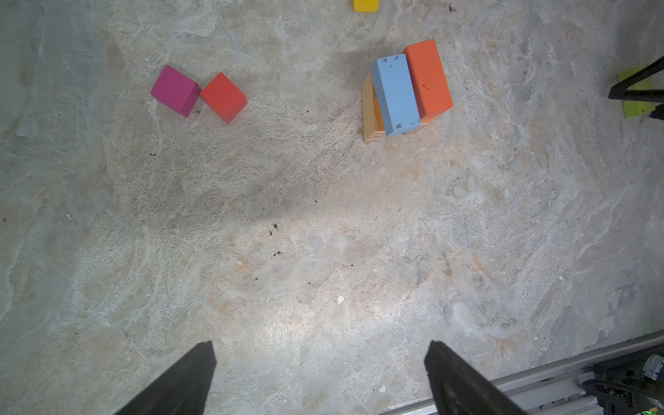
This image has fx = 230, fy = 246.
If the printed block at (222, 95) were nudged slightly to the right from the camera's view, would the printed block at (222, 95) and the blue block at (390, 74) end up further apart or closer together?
closer together
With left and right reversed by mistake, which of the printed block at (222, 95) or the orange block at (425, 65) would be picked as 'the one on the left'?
the orange block
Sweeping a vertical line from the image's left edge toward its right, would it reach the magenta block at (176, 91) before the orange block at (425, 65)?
yes
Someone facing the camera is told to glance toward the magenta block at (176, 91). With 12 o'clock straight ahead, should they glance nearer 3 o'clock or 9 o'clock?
3 o'clock
